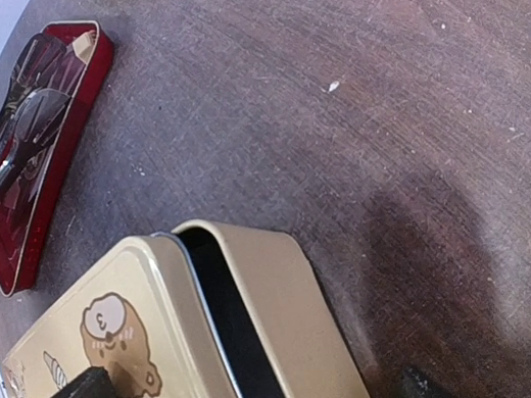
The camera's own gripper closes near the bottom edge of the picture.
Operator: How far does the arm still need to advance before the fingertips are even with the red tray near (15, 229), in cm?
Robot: 18.5 cm
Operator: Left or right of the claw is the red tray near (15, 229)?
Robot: Left
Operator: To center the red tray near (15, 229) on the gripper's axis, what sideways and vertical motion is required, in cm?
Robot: 21.9 cm to the left and 4.8 cm down
